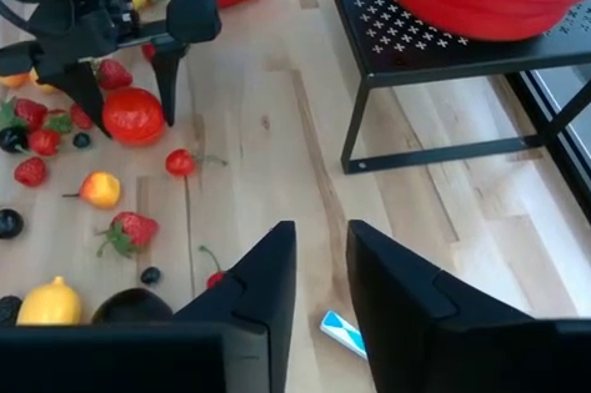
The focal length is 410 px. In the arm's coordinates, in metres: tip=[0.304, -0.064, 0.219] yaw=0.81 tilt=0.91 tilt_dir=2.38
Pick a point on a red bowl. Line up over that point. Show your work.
Red bowl: at (476, 5)
Going straight down, the gripper lands at: (304, 360)
Error right in the image ≈ 0.100 m
Error up in the image ≈ 0.170 m
Image right, in the arm's axes = (cos(yaw), sin(yaw)) = (cos(0.81), sin(0.81)) = (0.689, 0.724)
Image up, in the arm's axes = (-sin(yaw), cos(yaw)) = (-0.724, 0.689)
Move = error right · image right + error up · image up = 0.100 · (0.689, 0.724) + 0.170 · (-0.724, 0.689) = (-0.054, 0.190) m
Goal = tip + move = (0.304, -0.064) + (-0.054, 0.190) = (0.250, 0.126) m
Length of the move = √((-0.054)² + 0.190²) = 0.198 m
Lined up before the move (within 0.02 m)? 0.198 ≥ 0.02, so no
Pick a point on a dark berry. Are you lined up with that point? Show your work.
Dark berry: at (149, 277)
Going straight down, the gripper lands at: (304, 360)
Error right in the image ≈ -0.122 m
Error up in the image ≈ 0.058 m
Image right, in the arm's axes = (cos(yaw), sin(yaw)) = (cos(0.81), sin(0.81)) = (0.689, 0.724)
Image up, in the arm's axes = (-sin(yaw), cos(yaw)) = (-0.724, 0.689)
Move = error right · image right + error up · image up = -0.122 · (0.689, 0.724) + 0.058 · (-0.724, 0.689) = (-0.126, -0.048) m
Goal = tip + move = (0.304, -0.064) + (-0.126, -0.048) = (0.178, -0.112) m
Length of the move = √((-0.126)² + (-0.048)²) = 0.135 m
Lined up (within 0.02 m)? 0.135 ≥ 0.02, so no
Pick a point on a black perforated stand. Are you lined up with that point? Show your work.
Black perforated stand: at (407, 53)
Going straight down, the gripper lands at: (304, 360)
Error right in the image ≈ 0.069 m
Error up in the image ≈ 0.175 m
Image right, in the arm's axes = (cos(yaw), sin(yaw)) = (cos(0.81), sin(0.81)) = (0.689, 0.724)
Image up, in the arm's axes = (-sin(yaw), cos(yaw)) = (-0.724, 0.689)
Move = error right · image right + error up · image up = 0.069 · (0.689, 0.724) + 0.175 · (-0.724, 0.689) = (-0.079, 0.171) m
Goal = tip + move = (0.304, -0.064) + (-0.079, 0.171) = (0.225, 0.107) m
Length of the move = √((-0.079)² + 0.171²) = 0.188 m
Lined up (within 0.02 m)? 0.188 ≥ 0.02, so no
